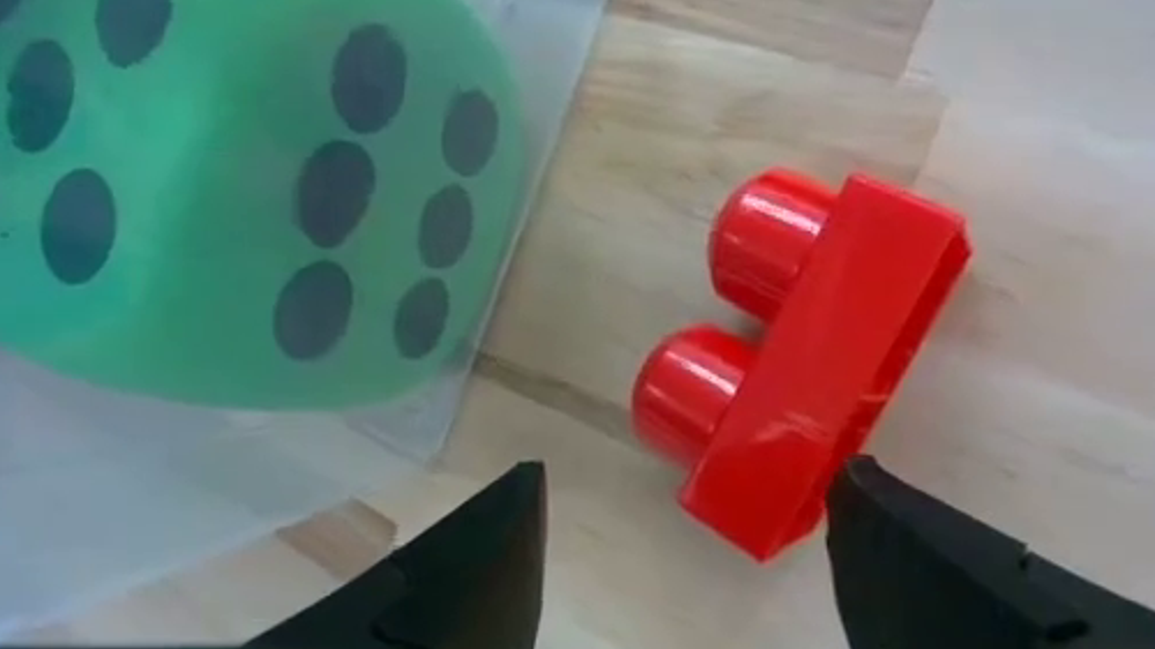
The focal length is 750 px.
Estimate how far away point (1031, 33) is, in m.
0.135
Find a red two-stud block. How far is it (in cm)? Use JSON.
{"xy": [841, 262], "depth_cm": 11.8}
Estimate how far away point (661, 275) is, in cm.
16.2
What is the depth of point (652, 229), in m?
0.163
